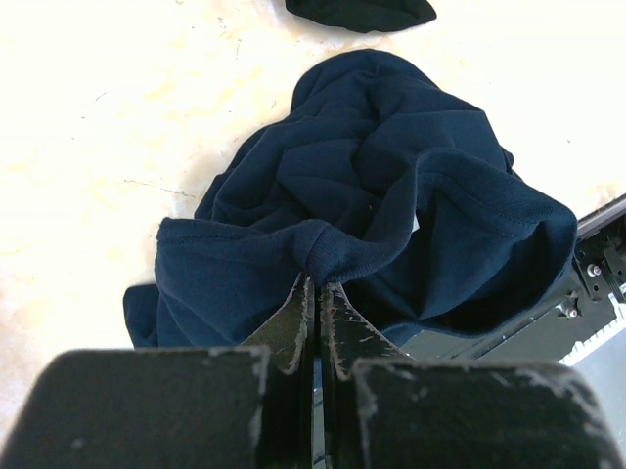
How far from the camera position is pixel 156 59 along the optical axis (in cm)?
31.4

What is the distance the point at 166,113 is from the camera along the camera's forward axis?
1.031 feet

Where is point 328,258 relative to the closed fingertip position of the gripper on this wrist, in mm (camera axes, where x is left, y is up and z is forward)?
(-3, 11, -18)

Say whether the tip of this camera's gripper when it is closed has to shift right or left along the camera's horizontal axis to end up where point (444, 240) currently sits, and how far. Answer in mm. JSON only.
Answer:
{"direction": "right", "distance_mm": 68}

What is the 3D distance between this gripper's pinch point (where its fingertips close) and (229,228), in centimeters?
4.4

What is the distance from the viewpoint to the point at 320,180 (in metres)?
0.247

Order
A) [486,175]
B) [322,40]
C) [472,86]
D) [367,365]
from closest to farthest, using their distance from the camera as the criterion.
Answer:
[367,365] → [486,175] → [322,40] → [472,86]

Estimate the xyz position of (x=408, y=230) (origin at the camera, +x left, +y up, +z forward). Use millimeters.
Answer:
(-35, 2, 149)

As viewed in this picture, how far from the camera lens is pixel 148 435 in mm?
30

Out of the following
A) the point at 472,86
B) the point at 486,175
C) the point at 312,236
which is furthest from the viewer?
the point at 472,86

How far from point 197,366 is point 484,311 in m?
0.209

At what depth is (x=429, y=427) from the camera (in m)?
0.030

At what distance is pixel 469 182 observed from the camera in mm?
198

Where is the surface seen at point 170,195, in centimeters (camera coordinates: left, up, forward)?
(12.1, 3.2, 31.2)

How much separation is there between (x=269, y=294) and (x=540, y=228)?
5.63 inches

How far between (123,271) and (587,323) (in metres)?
0.469

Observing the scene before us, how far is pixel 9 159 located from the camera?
282 millimetres

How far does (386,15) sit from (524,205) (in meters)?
0.254

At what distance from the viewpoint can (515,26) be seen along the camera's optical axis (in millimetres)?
418

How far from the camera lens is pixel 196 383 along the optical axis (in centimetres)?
3.2

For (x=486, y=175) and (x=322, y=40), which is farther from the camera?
(x=322, y=40)

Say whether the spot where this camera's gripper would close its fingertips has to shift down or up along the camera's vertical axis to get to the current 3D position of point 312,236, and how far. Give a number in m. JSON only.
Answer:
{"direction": "up", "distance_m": 0.019}

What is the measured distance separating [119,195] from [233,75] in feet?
0.457

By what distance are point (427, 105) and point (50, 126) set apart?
0.948 feet

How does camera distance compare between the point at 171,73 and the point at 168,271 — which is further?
the point at 171,73

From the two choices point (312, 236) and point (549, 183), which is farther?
point (549, 183)

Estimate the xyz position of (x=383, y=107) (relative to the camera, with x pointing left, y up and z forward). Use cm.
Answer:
(-5.1, 9.9, 29.5)
